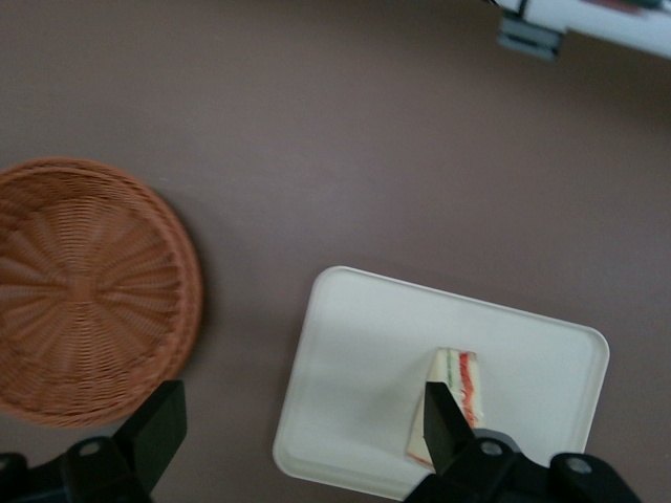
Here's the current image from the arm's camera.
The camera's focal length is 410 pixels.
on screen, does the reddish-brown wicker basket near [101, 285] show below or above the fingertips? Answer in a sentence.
In the photo, the reddish-brown wicker basket near [101, 285] is above the fingertips.
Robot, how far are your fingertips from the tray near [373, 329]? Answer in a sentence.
The distance from the fingertips to the tray near [373, 329] is 0.343 m.
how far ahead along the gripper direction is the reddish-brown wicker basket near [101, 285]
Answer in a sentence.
In the pointing direction, the distance still to close between the jaws and the reddish-brown wicker basket near [101, 285] is 0.310 m.
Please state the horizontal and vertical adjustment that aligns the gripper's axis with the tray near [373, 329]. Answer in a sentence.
The alignment correction needed for the tray near [373, 329] in gripper coordinates is 0.057 m to the right and 0.092 m down.
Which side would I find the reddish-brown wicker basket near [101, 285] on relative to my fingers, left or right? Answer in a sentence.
To grasp the reddish-brown wicker basket near [101, 285], the jaws have to slide left.
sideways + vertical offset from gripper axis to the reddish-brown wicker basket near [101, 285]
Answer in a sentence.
To center the reddish-brown wicker basket near [101, 285] on the tool axis, the gripper moves 0.264 m to the left and 0.033 m down.
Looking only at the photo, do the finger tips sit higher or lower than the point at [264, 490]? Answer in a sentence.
The finger tips are higher in the photo.
